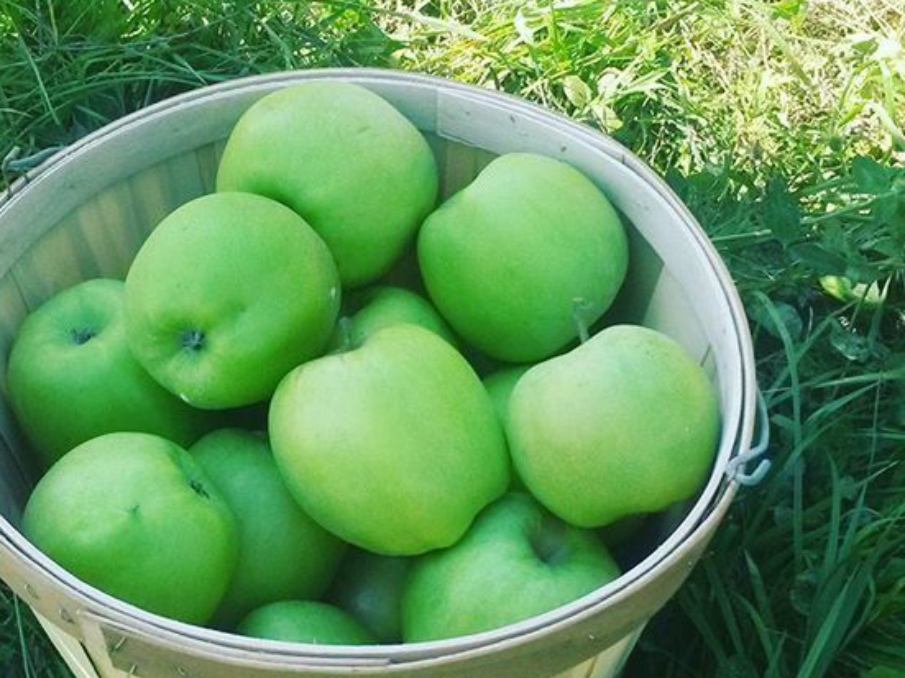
If I drew a straight line from the basket rim near (x=309, y=652) to the surface at (x=629, y=591), how long would it be? 10.4 centimeters.
Determine whether the apple with shiny skin near (x=390, y=442) is located at a distance greater than 30 centimeters from the camera. Yes.
depth from camera for the basket rim 59.1 centimeters.
How far away does the metal handle loop near (x=753, y=452) sit from the point where this was shot? 63.8 centimeters.
